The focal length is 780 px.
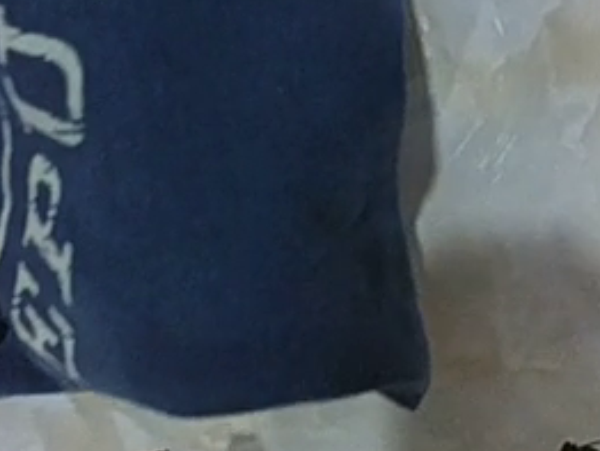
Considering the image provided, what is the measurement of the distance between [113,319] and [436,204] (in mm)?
63

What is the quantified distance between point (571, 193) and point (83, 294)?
0.263 ft

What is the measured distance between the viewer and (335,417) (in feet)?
0.439

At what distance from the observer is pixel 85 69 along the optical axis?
0.083m

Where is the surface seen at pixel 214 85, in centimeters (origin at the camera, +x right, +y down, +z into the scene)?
(-0.9, -1.5, 8.3)

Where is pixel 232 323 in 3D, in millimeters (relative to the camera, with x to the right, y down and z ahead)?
(-7, 11, 83)

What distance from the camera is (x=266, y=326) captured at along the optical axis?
0.084 m

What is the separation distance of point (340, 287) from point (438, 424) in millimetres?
55

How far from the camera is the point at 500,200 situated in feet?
0.420

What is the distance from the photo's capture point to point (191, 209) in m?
0.083

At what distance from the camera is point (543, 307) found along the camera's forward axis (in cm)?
12.7

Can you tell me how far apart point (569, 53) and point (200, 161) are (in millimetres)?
74

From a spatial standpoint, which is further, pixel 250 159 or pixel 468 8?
pixel 468 8

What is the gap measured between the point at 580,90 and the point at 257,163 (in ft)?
0.226

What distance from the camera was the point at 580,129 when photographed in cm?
12.5

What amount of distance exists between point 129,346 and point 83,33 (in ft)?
0.116

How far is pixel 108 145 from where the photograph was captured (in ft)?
0.277

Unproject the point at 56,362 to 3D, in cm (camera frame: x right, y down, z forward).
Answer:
(-3.4, 2.0, 10.7)

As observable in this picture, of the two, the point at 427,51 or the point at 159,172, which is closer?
the point at 159,172

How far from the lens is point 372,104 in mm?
88

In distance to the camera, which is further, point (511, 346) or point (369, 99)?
point (511, 346)
